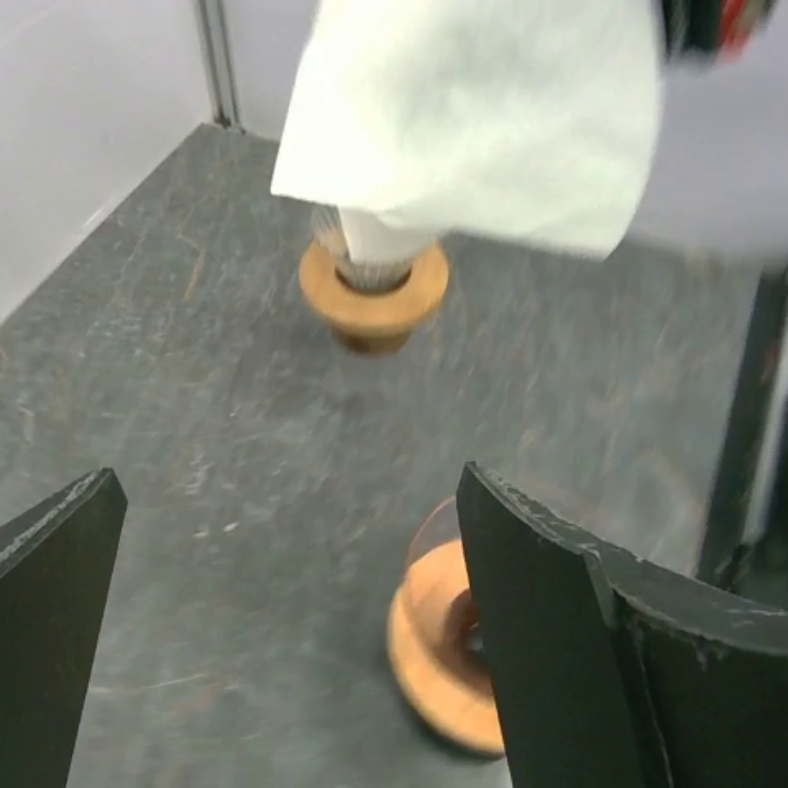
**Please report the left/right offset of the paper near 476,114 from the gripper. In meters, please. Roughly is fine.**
right: 0.05

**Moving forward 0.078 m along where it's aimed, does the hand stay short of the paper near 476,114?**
Yes

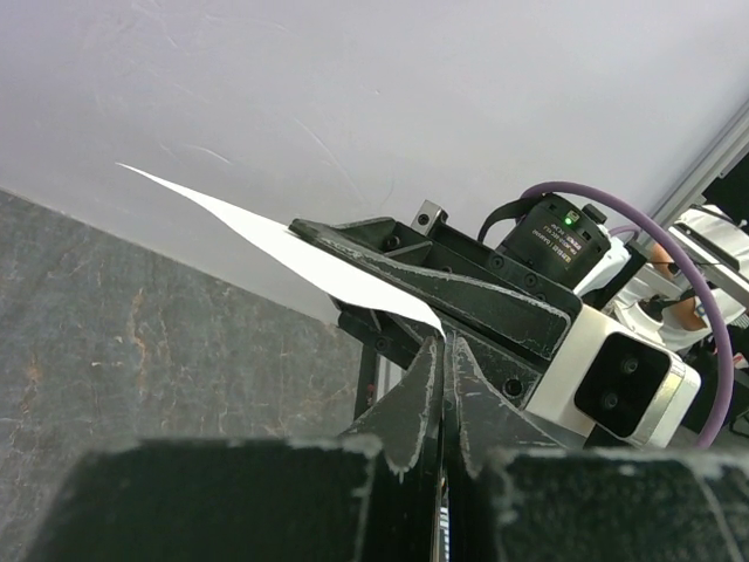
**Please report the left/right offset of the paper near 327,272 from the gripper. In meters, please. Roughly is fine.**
left: 0.04

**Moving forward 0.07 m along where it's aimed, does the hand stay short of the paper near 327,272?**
No

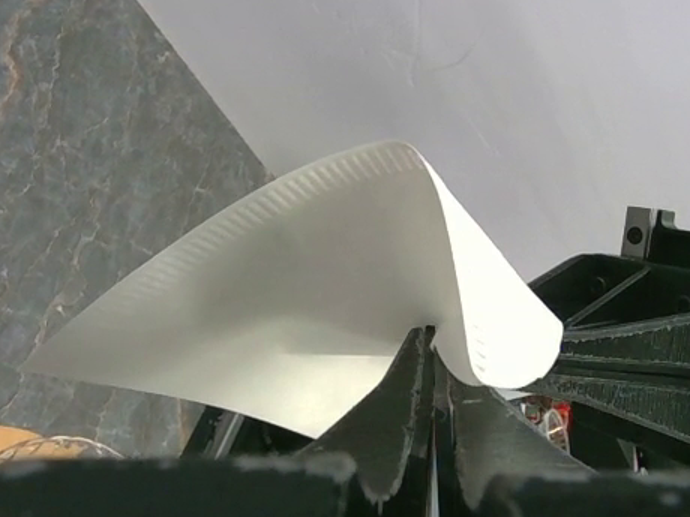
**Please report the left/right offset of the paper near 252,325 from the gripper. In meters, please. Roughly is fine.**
left: 0.05

